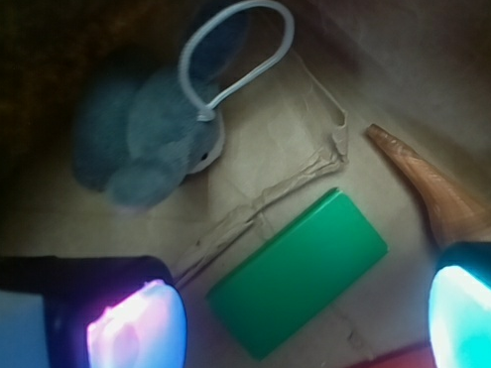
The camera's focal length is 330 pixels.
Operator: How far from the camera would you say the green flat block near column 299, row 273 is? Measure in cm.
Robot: 11.4 centimeters
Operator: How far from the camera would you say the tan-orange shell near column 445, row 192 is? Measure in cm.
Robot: 11.4 centimeters
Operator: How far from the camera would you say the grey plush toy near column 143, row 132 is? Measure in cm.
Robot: 9.0 centimeters
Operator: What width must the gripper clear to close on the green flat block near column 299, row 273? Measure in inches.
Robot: 1.2 inches
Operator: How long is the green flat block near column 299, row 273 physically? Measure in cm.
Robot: 6.1 centimeters
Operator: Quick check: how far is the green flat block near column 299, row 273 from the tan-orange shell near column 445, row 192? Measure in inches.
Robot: 2.3 inches
